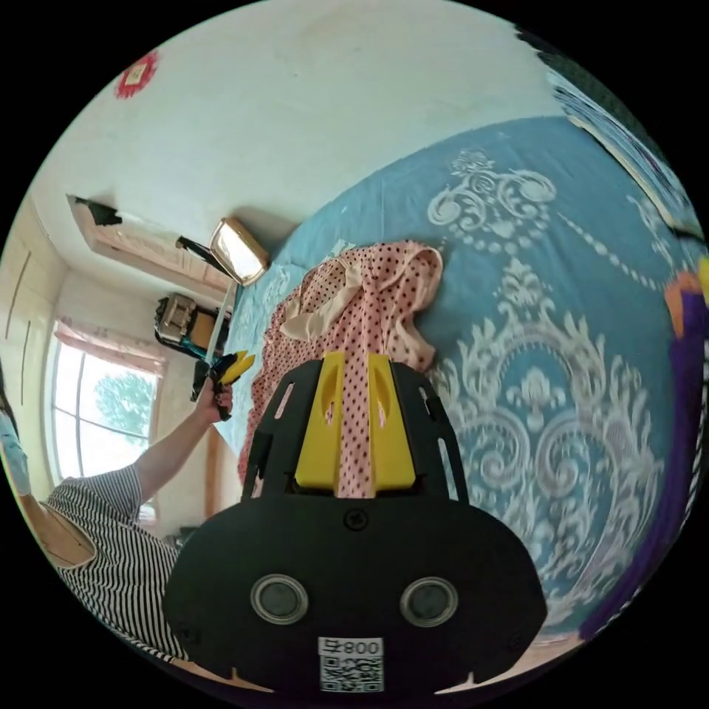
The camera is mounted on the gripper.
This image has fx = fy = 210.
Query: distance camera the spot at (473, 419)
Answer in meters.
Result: It's about 0.191 m away.
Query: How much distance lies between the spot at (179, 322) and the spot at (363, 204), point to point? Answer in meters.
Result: 2.255 m or so.
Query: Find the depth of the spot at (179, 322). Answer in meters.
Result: Looks like 1.677 m.
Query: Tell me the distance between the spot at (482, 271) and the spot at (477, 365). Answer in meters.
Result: 0.122 m or so.
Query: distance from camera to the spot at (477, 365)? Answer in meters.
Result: Depth: 0.202 m.
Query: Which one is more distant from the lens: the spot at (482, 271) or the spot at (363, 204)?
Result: The spot at (363, 204), I'd say.
